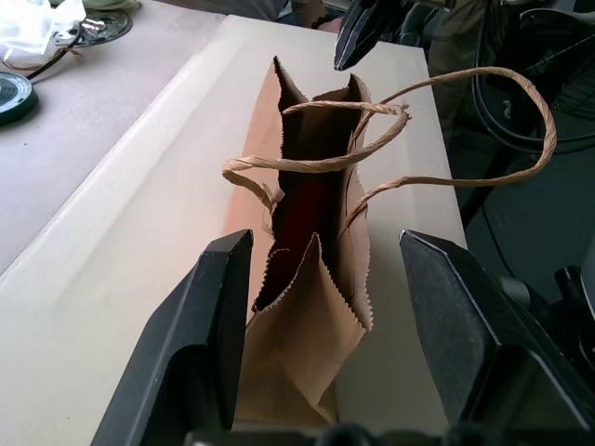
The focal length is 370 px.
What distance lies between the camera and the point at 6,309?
9.58 inches

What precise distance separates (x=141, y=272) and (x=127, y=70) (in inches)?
13.07

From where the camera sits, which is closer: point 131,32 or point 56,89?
point 56,89

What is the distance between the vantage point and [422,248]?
0.087 meters

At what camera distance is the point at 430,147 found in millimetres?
424

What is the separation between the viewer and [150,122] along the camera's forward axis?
15.88 inches

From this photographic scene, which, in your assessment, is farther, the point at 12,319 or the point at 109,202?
the point at 109,202

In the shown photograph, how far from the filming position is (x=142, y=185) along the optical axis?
0.337 m

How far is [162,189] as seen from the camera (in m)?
0.337

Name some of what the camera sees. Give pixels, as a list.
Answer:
- chilli toy [303, 210]

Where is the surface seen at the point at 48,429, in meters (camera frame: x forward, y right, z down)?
(0.206, -0.143, 0.117)

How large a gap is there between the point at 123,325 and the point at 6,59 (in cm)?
38.7

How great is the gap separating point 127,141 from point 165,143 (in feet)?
0.126

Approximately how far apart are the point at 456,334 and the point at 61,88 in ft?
1.673

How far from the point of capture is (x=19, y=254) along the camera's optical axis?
0.272 m

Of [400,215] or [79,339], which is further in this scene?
[400,215]

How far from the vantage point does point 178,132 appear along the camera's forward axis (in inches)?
15.61

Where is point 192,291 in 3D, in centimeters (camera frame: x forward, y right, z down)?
(6.8, -2.0, 1.2)
